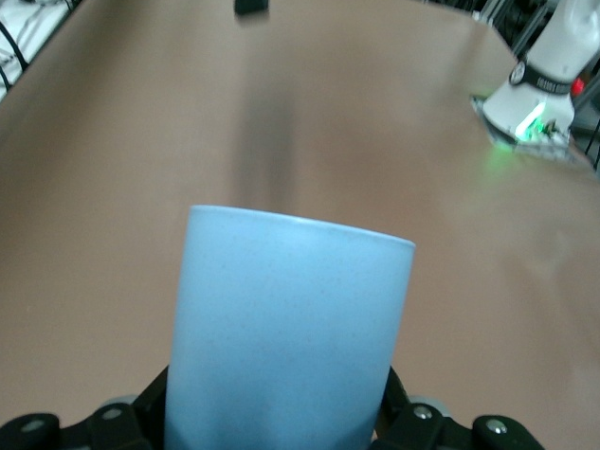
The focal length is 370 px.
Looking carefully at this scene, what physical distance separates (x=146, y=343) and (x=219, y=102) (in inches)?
18.01

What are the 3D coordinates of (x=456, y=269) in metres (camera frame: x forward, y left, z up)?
(0.565, -0.243, -0.069)

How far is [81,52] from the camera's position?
26.97 inches

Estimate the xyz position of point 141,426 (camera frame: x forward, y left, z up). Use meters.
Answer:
(0.113, 0.049, -0.063)

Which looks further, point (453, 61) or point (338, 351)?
point (453, 61)

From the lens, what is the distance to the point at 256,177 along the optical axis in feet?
1.936

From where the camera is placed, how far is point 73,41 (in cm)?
69.9

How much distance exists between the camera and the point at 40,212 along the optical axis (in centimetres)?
46.8

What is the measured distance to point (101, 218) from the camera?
483mm

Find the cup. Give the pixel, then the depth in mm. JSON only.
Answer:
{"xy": [287, 329], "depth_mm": 96}

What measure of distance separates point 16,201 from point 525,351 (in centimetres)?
70.8

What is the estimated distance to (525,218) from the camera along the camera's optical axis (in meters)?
0.682

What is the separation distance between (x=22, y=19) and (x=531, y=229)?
101.6 centimetres

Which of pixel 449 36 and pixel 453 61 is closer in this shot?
pixel 453 61

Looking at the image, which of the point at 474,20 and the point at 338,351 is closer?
the point at 338,351

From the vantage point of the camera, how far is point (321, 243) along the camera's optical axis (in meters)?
0.094

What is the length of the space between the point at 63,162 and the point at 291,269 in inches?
21.78

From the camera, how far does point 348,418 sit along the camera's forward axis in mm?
105
